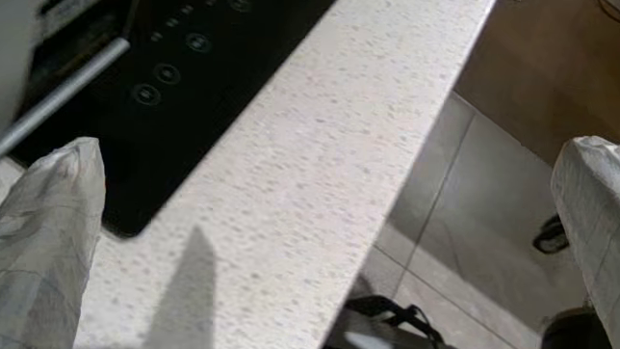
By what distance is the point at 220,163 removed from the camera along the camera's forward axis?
0.330m

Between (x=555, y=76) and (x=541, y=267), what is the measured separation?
2.219ft

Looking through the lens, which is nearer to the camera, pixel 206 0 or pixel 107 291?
pixel 107 291

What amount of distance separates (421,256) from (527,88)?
2.377ft

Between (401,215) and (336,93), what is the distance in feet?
3.575

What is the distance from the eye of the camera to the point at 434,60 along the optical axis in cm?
44.3

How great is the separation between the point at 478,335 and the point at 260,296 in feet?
3.957

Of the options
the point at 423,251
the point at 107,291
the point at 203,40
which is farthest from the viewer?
the point at 423,251

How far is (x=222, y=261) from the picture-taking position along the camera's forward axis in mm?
304

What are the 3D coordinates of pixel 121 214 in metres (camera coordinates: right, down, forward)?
(-0.088, 0.019, 0.288)

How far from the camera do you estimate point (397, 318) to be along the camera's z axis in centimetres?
108.5

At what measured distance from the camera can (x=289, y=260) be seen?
320mm

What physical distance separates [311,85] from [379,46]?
0.070 m

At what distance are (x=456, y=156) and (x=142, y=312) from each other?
56.00 inches

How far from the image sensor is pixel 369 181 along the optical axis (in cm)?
36.7

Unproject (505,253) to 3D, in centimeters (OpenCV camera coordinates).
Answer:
(47.4, 19.1, 154.7)

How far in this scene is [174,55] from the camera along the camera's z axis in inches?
13.52

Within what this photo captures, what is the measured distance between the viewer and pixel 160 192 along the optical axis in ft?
0.988

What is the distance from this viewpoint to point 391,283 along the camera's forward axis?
4.460ft

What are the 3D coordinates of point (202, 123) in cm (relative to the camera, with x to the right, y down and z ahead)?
(-5.7, -2.7, 33.0)

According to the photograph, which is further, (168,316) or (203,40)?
(203,40)

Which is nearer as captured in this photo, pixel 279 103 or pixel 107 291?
pixel 107 291

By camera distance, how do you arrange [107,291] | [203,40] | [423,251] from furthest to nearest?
[423,251] > [203,40] > [107,291]
